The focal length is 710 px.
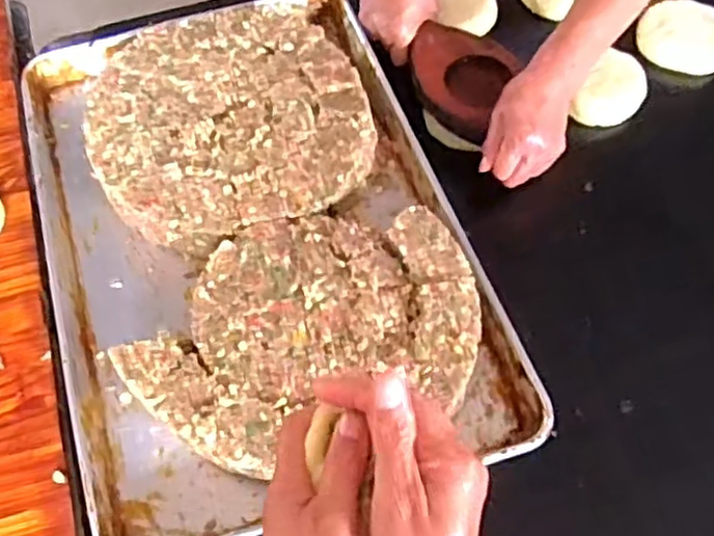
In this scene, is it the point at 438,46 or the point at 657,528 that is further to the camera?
the point at 438,46

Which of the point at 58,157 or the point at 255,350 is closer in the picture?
the point at 255,350

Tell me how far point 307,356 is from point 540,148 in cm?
33.2

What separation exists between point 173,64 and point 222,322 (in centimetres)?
33.4

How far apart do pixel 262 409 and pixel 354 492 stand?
0.252 meters

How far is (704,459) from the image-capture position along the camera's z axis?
666 mm

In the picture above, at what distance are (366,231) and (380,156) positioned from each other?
0.127 m

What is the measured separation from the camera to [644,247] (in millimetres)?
759

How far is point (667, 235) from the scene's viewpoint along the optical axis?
2.490 ft

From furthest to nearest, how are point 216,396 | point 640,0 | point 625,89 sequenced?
point 625,89, point 640,0, point 216,396

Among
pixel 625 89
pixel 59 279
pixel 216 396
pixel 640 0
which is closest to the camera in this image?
pixel 216 396

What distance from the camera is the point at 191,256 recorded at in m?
0.738

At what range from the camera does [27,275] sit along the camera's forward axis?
2.241ft

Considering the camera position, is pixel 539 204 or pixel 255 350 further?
pixel 539 204

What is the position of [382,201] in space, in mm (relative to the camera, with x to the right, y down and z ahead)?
(26, -74, 792)

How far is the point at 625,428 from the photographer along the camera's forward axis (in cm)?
68.5

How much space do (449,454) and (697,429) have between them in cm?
41.3

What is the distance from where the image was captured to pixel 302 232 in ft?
2.299

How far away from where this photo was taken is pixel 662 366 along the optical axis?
70.2cm

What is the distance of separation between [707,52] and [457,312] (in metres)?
0.492

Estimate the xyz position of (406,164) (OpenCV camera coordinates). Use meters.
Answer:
(0.052, -0.114, 0.798)

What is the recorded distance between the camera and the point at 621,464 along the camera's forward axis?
0.672 meters

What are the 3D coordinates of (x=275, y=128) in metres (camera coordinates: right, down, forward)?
(-0.089, -0.150, 0.760)
